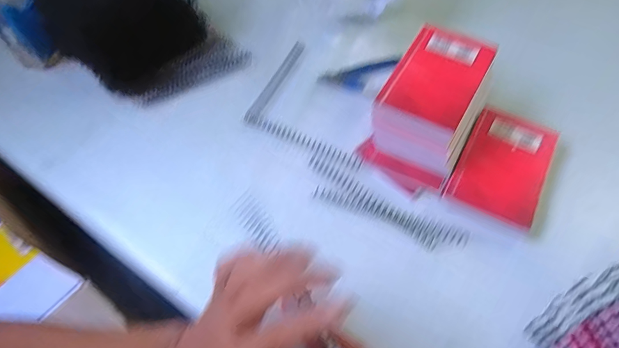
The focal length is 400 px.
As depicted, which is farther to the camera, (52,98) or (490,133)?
(52,98)

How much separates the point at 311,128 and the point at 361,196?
10.6 centimetres

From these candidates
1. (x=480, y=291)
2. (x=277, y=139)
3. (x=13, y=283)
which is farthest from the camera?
(x=13, y=283)

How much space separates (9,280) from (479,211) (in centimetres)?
56.3

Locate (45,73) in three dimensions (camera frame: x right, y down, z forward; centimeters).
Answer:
(-36.2, -13.8, 54.7)

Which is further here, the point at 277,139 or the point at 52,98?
the point at 52,98

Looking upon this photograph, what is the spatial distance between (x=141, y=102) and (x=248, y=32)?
17.3cm

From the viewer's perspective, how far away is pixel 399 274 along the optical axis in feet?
1.202

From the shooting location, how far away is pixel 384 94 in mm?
406

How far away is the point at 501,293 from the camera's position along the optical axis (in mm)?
340

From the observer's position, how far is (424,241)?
37.7 centimetres

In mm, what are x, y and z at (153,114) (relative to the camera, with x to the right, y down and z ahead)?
(-194, -73, 495)

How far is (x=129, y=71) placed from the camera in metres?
0.589

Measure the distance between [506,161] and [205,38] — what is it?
412mm

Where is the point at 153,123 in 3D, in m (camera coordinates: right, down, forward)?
(-0.192, -0.062, 0.491)

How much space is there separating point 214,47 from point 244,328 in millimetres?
414

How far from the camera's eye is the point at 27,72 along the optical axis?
550mm

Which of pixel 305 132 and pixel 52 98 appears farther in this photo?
pixel 52 98

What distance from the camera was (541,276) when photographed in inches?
13.39

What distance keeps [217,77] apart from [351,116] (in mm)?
188

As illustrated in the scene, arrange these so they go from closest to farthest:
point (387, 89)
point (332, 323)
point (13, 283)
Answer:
1. point (332, 323)
2. point (387, 89)
3. point (13, 283)

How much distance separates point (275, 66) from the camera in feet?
1.710

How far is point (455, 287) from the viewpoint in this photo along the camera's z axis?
0.351 metres
